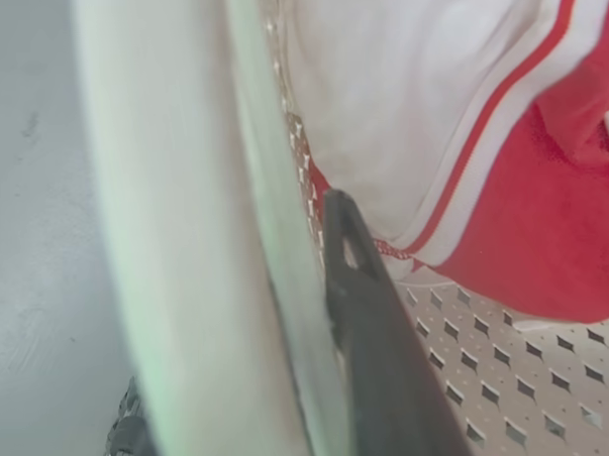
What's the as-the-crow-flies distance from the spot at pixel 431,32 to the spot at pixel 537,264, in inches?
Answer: 3.9 inches
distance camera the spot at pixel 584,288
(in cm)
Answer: 19.1 centimetres
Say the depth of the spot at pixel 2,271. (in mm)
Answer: 370 millimetres
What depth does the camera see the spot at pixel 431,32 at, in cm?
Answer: 15.5 centimetres
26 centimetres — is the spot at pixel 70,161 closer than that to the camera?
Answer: no
